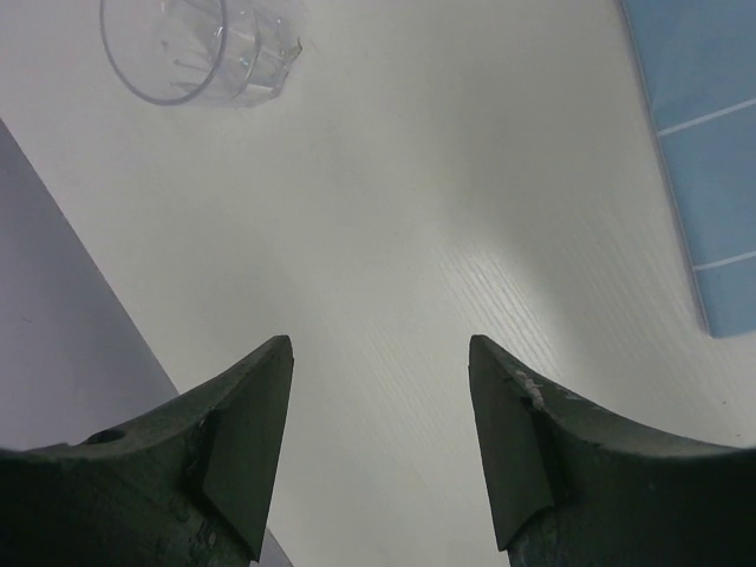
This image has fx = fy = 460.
[INFO] the light-blue cloth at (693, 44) left or right of hand: Right
[INFO] forward gap from the gripper tips along the gripper's pointing direction to the light-blue cloth: 7.1 in
